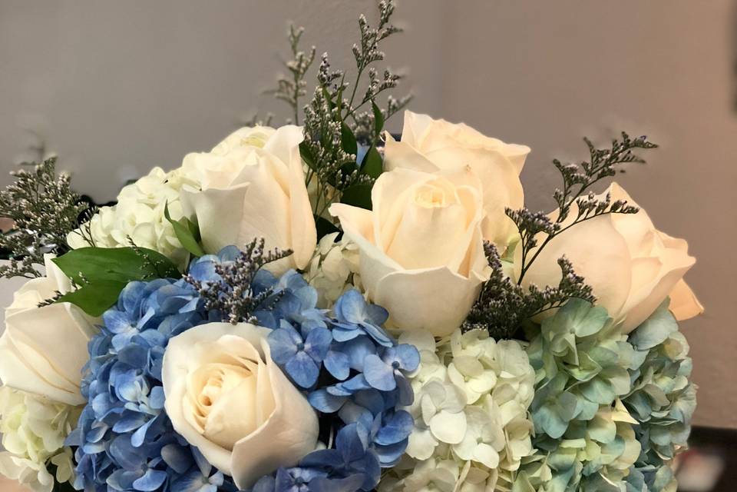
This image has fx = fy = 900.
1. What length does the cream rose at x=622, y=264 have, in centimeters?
6 cm
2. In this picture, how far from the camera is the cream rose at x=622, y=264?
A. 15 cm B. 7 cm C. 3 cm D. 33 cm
D. 33 cm
